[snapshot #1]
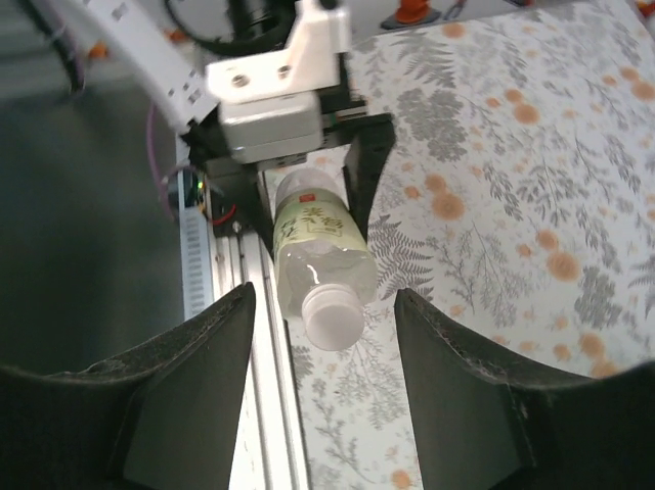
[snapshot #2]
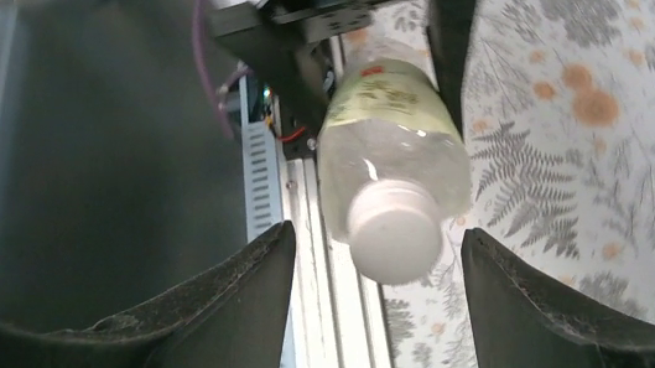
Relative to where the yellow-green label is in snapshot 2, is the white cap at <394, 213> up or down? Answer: down
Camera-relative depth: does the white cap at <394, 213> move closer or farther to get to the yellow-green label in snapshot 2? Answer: farther
